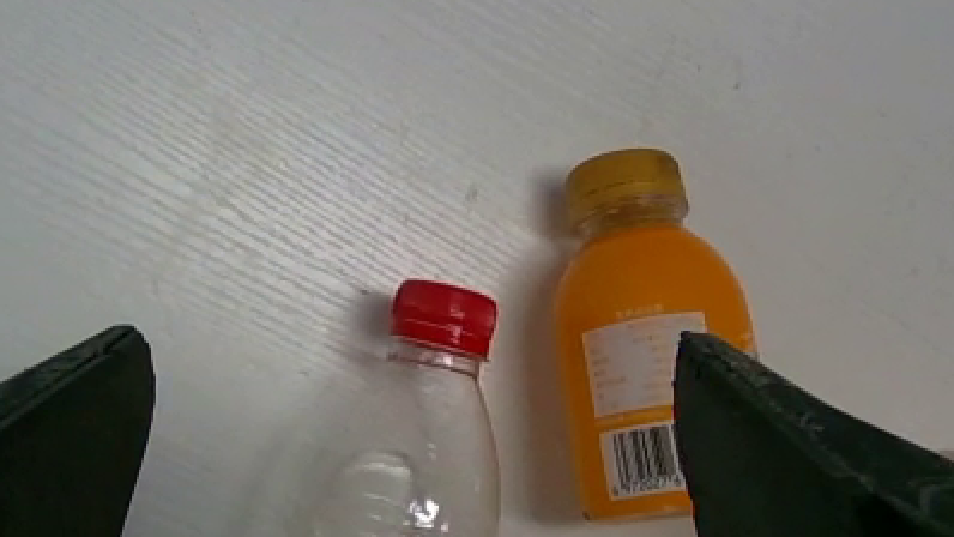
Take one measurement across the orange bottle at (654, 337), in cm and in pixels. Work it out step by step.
True size ≈ 11.5 cm
Opposite edges: (631, 149), (676, 511)
Size in the image = √((676 - 631)² + (511 - 149)²) = 365 px
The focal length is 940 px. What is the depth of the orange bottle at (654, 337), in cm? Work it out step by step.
Depth = focal length × true size / size in the image = 940 × 11.5 / 365 = 29.6 cm
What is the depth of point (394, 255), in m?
0.32
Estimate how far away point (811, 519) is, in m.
0.09
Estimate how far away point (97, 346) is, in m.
0.13
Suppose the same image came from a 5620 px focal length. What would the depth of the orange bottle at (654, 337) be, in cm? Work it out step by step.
Depth = focal length × true size / size in the image = 5620 × 11.5 / 365 = 177.1 cm
